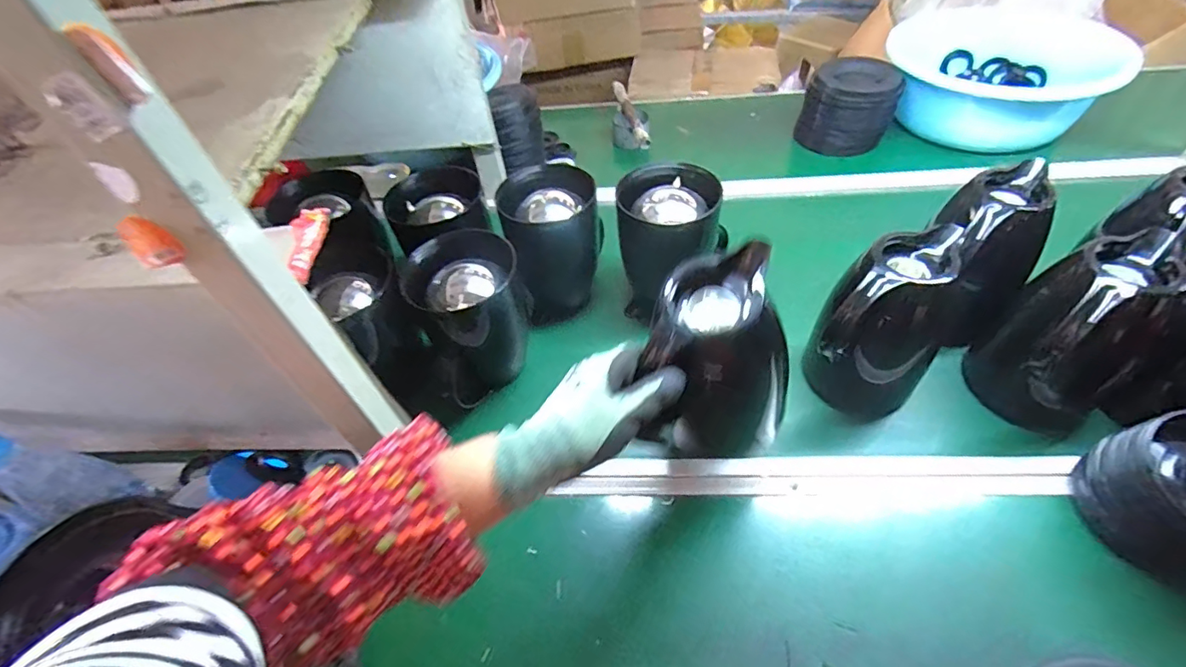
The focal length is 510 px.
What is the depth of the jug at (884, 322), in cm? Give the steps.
Endpoints: (947, 224), (850, 417)
Actual size: about 24.0 cm
Size in the image = sqrt((947 - 850)^2 + (417 - 224)^2) = 216 px
Depth = focal length * actual size / size in the image = 510 * 24.0 / 216 = 56.7 cm
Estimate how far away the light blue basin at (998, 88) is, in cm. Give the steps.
Endpoints: (886, 55), (1143, 55)
Actual size: about 49.4 cm
Size in the image = 1143 - 886 = 257 px
Depth = focal length * actual size / size in the image = 510 * 49.4 / 257 = 98.0 cm
